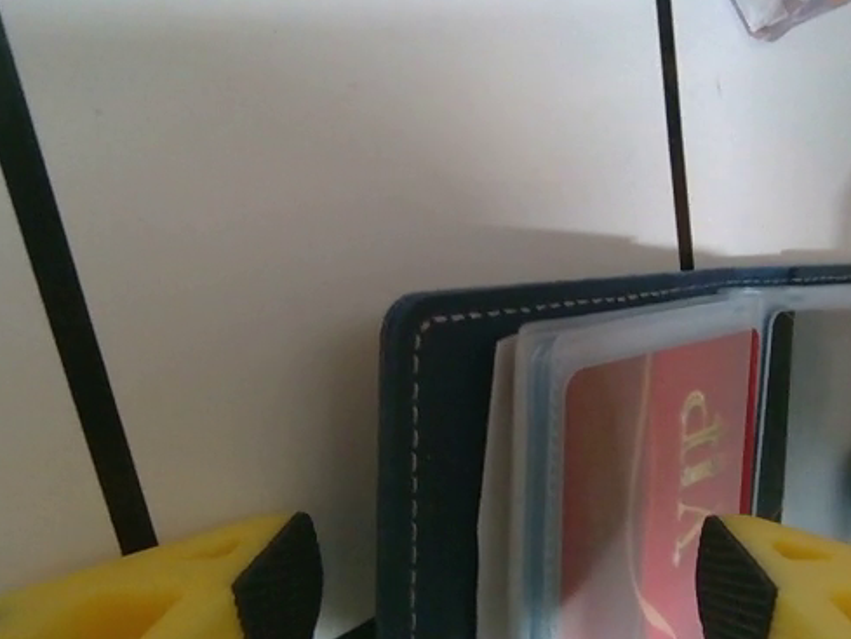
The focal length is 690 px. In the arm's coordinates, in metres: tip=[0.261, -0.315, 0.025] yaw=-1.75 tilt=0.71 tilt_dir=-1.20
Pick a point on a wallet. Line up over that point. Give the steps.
Wallet: at (439, 338)
Spot straight below the gripper: (506, 545)
Error right in the image ~ -0.009 m
Error up in the image ~ 0.030 m
Image right, in the arm's axes = (cos(yaw), sin(yaw)) = (cos(-1.75), sin(-1.75)) = (-0.178, -0.984)
Image up, in the arm's axes = (-sin(yaw), cos(yaw)) = (0.984, -0.178)
Move = error right * image right + error up * image up = -0.009 * (-0.178, -0.984) + 0.030 * (0.984, -0.178) = (0.031, 0.004) m
New position = tip + move = (0.261, -0.315) + (0.031, 0.004) = (0.292, -0.311) m
Distance to move = sqrt(0.031**2 + 0.004**2) = 0.031 m
Already lined up (within 0.02 m)? 0.031 >= 0.02, so no
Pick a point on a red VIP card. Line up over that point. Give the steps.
Red VIP card: at (660, 425)
Spot straight below the gripper: (506, 545)
Error right in the image ~ 0.029 m
Error up in the image ~ 0.011 m
Image right, in the arm's axes = (cos(yaw), sin(yaw)) = (cos(-1.75), sin(-1.75)) = (-0.178, -0.984)
Image up, in the arm's axes = (-sin(yaw), cos(yaw)) = (0.984, -0.178)
Move = error right * image right + error up * image up = 0.029 * (-0.178, -0.984) + 0.011 * (0.984, -0.178) = (0.006, -0.030) m
New position = tip + move = (0.261, -0.315) + (0.006, -0.030) = (0.267, -0.345) m
Distance to move = sqrt(0.006**2 + (-0.030)**2) = 0.031 m
Already lined up (within 0.02 m)? 0.031 >= 0.02, so no
